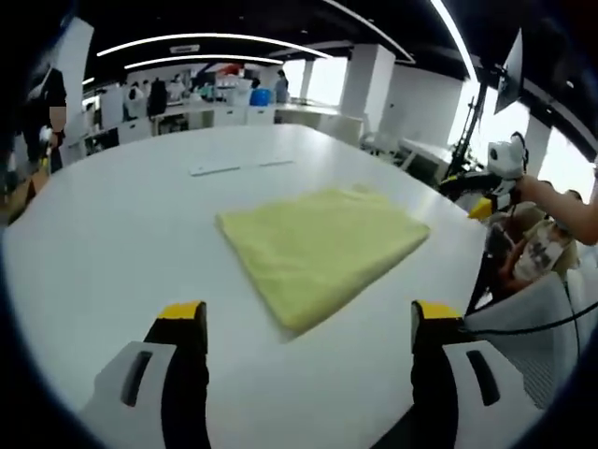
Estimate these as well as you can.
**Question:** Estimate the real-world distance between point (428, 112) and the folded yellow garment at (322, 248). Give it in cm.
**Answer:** 469.3 centimeters

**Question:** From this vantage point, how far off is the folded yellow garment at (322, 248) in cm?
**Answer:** 29.3 centimeters

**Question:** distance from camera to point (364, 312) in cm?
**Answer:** 21.5 centimeters

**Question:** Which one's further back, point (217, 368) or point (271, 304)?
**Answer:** point (271, 304)

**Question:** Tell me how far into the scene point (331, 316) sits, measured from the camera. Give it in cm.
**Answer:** 20.6 centimeters

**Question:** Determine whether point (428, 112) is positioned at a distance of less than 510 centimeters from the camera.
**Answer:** yes

